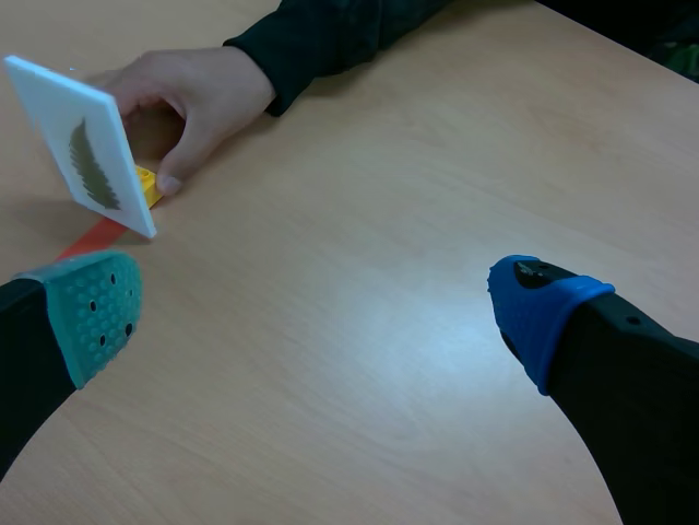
> Along the viewing direction, how far away is the spot at pixel x=548, y=447 in inches?
11.4 inches
> Depth reading at the spot at pixel x=607, y=413 in inches?
3.0 inches
> Work out whether the spot at pixel x=506, y=91 or the spot at pixel x=221, y=251 is the more distant one.
The spot at pixel x=506, y=91
> What is the Euclidean distance between the spot at pixel x=221, y=251 and the spot at pixel x=506, y=91 in inches?
12.9 inches
> Estimate the camera's range to the spot at pixel x=224, y=506. Answer in inches.
9.7 inches
